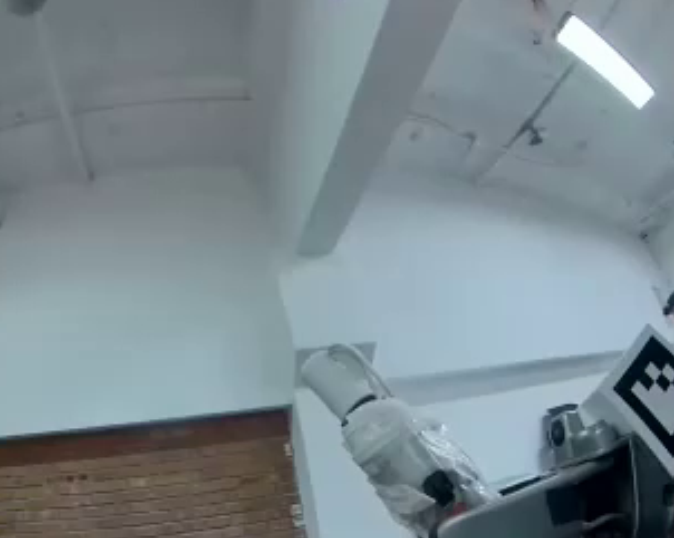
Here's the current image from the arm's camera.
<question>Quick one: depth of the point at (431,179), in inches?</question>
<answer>119 inches</answer>
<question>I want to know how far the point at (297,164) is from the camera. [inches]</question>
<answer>68 inches</answer>
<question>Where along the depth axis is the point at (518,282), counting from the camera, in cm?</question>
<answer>267 centimetres</answer>
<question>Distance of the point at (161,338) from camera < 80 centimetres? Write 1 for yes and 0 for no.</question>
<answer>0</answer>
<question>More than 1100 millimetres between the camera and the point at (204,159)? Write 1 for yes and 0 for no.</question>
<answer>1</answer>
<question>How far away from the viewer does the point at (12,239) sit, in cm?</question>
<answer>153 centimetres</answer>
